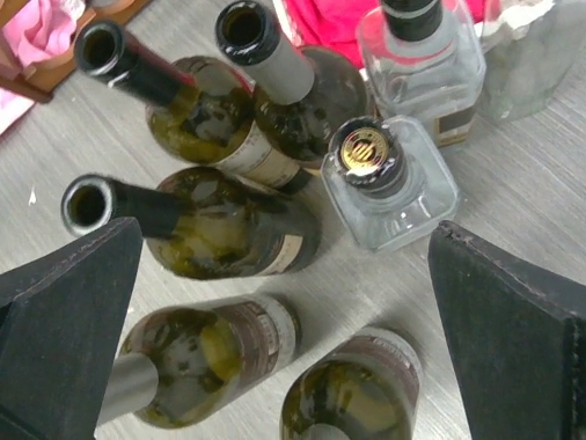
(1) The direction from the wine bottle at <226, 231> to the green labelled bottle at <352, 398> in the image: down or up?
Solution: down
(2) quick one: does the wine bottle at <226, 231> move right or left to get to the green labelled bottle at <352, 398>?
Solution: right
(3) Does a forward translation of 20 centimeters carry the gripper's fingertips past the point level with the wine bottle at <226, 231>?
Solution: yes
